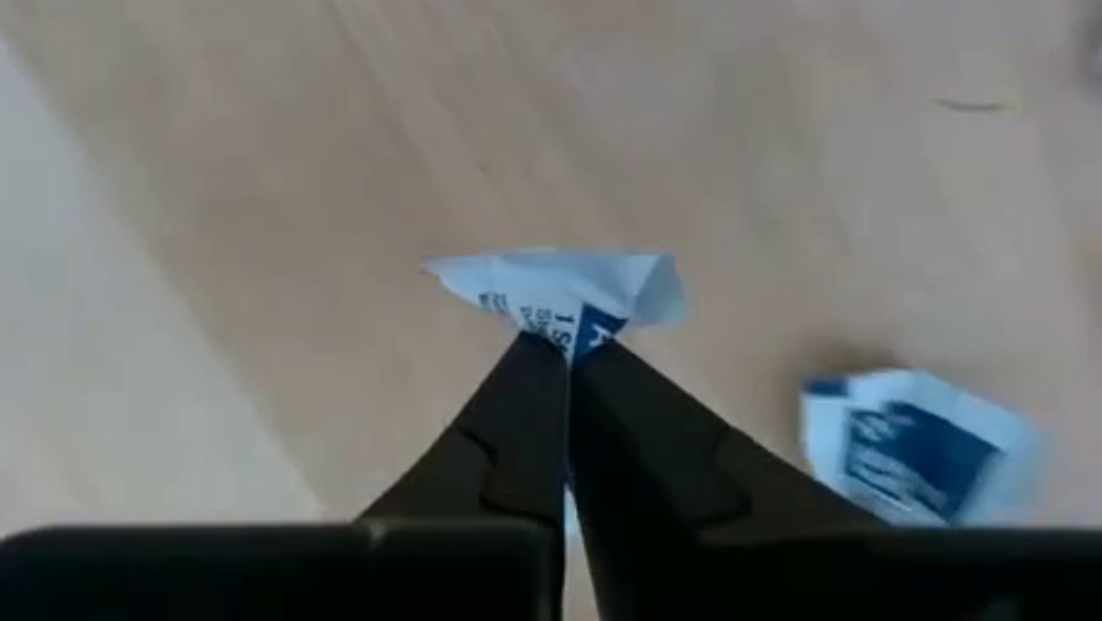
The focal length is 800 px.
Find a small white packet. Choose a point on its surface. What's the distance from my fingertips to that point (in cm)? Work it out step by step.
Where the fingertips would meet: at (558, 353), depth: about 11.0 cm
Small white packet: at (924, 450), depth: about 13.8 cm
Forward = object depth - fingertip depth = 13.8 - 11.0 = 2.8 cm
Right of the fingertips: about 6.7 cm
Down from the fingertips: about 2.2 cm
Total distance = sqrt(forward^2 + right^2 + down^2) = sqrt(2.8^2 + 6.7^2 + 2.2^2) = 7.6 cm
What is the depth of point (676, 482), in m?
0.06
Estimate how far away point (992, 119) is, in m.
0.13
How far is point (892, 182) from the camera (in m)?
0.13
